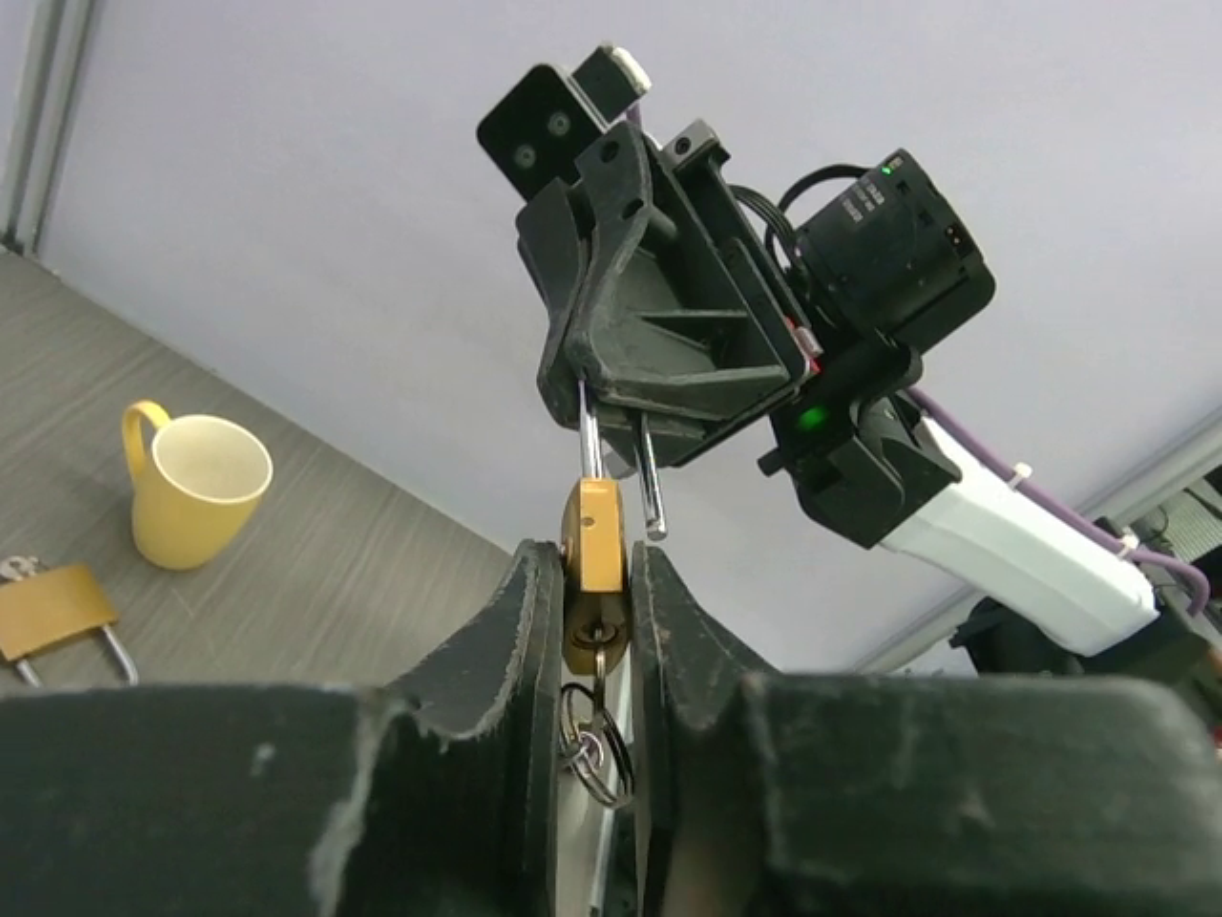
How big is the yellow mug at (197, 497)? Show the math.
Actual span ≈ 11.6 cm
Edge pixels: (197, 415), (197, 566)
Span in the image = 566 − 415 = 151 px
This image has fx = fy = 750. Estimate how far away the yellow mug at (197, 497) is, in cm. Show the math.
Depth = focal length × actual span / span in the image = 750 × 11.6 / 151 = 57.6 cm
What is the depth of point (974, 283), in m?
0.298
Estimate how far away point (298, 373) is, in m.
0.776
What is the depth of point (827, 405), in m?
0.325
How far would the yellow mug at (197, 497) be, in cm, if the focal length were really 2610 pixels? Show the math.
Depth = focal length × actual span / span in the image = 2610 × 11.6 / 151 = 200.5 cm
